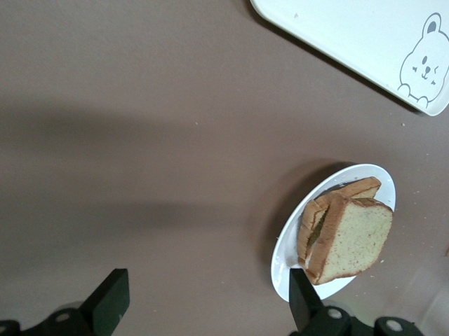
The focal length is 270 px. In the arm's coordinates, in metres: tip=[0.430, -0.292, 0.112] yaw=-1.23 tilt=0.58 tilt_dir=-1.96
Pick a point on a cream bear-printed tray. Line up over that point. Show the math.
Cream bear-printed tray: pixel (393, 42)
Spot straight below the gripper: (162, 189)
Error right in the image ≈ 0.292 m
Error up in the image ≈ 0.120 m
Image right, in the arm's axes = (cos(yaw), sin(yaw)) = (cos(-1.23), sin(-1.23)) = (0.334, -0.942)
Image up, in the arm's axes = (-sin(yaw), cos(yaw)) = (0.942, 0.334)
Move = error right * image right + error up * image up = 0.292 * (0.334, -0.942) + 0.120 * (0.942, 0.334) = (0.211, -0.235) m
Target = tip + move = (0.430, -0.292) + (0.211, -0.235) = (0.641, -0.527) m
Distance to move = sqrt(0.211^2 + (-0.235)^2) = 0.316 m
Lined up before the move (within 0.02 m)? 0.316 >= 0.02, so no
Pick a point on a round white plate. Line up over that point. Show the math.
Round white plate: pixel (284, 260)
Spot straight below the gripper: (162, 189)
Error right in the image ≈ 0.141 m
Error up in the image ≈ -0.137 m
Image right, in the arm's axes = (cos(yaw), sin(yaw)) = (cos(-1.23), sin(-1.23)) = (0.334, -0.942)
Image up, in the arm's axes = (-sin(yaw), cos(yaw)) = (0.942, 0.334)
Move = error right * image right + error up * image up = 0.141 * (0.334, -0.942) + (-0.137) * (0.942, 0.334) = (-0.082, -0.179) m
Target = tip + move = (0.430, -0.292) + (-0.082, -0.179) = (0.348, -0.471) m
Distance to move = sqrt((-0.082)^2 + (-0.179)^2) = 0.197 m
Lined up before the move (within 0.02 m)? 0.197 >= 0.02, so no
